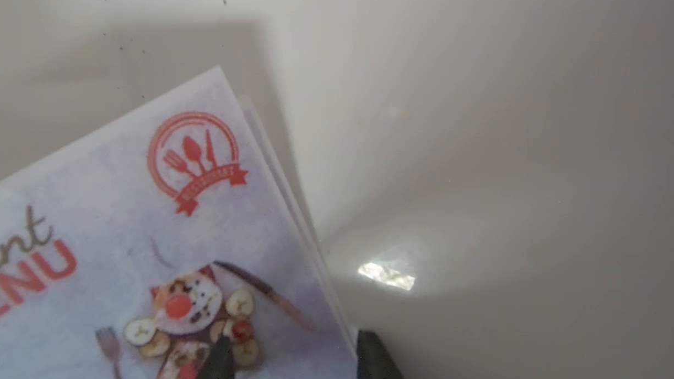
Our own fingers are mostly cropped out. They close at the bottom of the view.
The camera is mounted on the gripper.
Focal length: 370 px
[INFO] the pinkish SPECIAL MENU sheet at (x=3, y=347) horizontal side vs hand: Left
